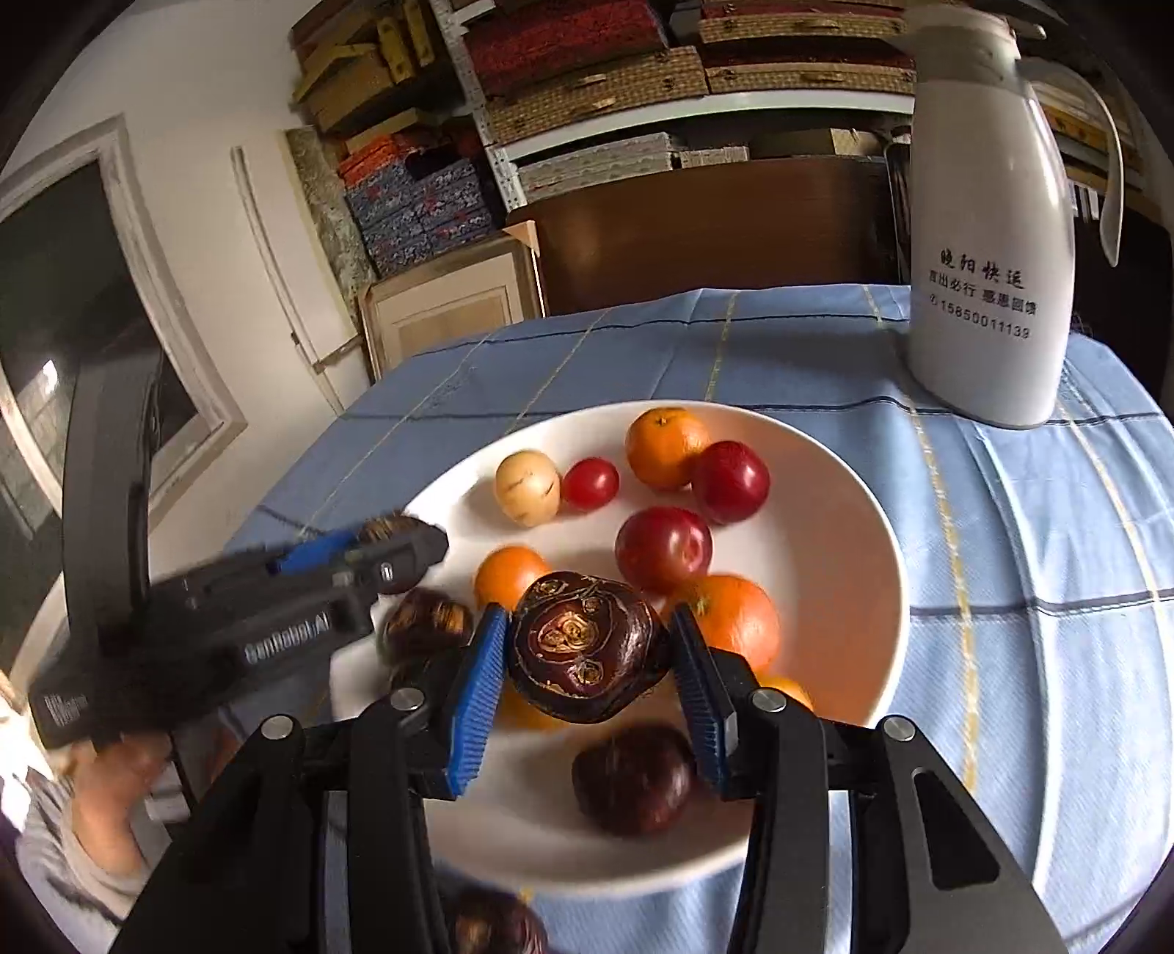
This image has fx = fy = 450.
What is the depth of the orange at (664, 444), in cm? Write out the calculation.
Real size ≈ 4.4 cm
Endpoints: (644, 483), (683, 409)
Apparent size = sqrt((683 - 644)^2 + (483 - 409)^2) = 84 px
Depth = focal length * real size / apparent size = 450 * 4.4 / 84 = 23.6 cm
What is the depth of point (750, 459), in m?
0.20
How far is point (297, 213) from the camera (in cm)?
97.8
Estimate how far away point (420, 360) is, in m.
0.59
